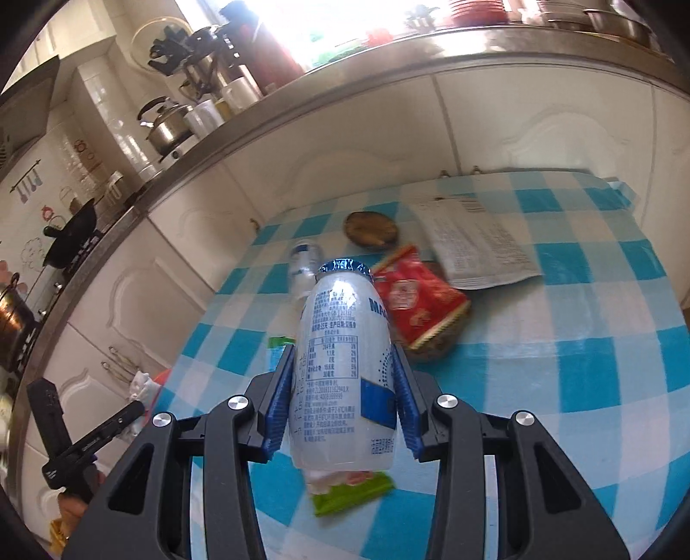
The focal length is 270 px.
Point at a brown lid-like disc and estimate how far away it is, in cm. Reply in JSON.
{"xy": [371, 228], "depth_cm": 30.2}
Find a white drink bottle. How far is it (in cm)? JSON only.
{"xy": [345, 362], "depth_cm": 9.1}
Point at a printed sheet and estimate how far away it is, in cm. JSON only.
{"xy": [479, 246], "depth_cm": 21.1}
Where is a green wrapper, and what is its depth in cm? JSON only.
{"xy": [349, 496], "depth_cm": 13.0}
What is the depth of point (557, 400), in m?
0.123
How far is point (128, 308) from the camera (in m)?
0.575
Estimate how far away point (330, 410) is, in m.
0.083
